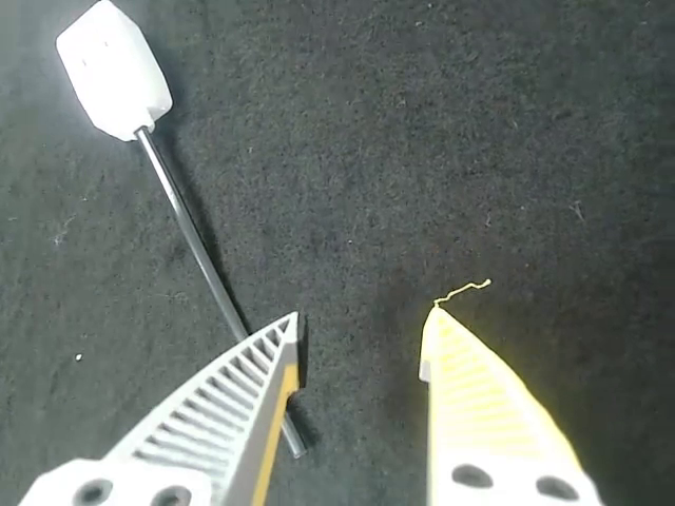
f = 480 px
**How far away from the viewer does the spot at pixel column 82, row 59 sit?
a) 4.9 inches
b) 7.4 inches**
b) 7.4 inches

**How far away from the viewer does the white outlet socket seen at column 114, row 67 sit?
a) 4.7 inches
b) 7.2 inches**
b) 7.2 inches

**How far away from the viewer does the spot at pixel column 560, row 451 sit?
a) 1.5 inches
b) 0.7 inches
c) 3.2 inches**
c) 3.2 inches

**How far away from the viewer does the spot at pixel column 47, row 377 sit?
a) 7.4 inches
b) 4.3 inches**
a) 7.4 inches

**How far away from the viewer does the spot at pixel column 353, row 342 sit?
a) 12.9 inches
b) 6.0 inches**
b) 6.0 inches

